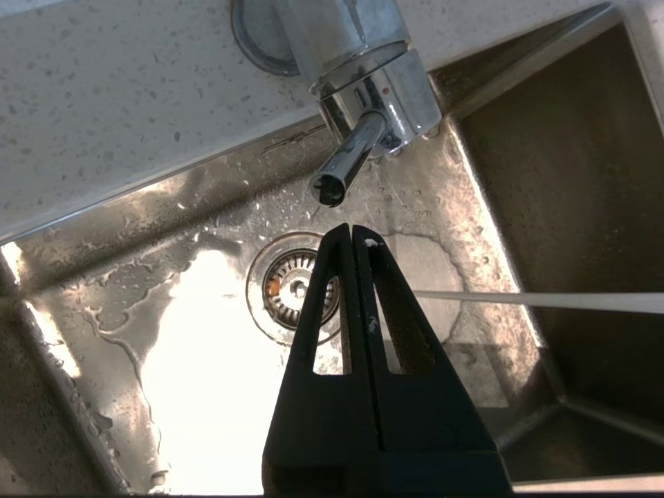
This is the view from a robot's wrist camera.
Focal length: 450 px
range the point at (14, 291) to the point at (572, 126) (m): 0.497
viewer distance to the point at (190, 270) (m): 0.429
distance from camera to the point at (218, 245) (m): 0.438
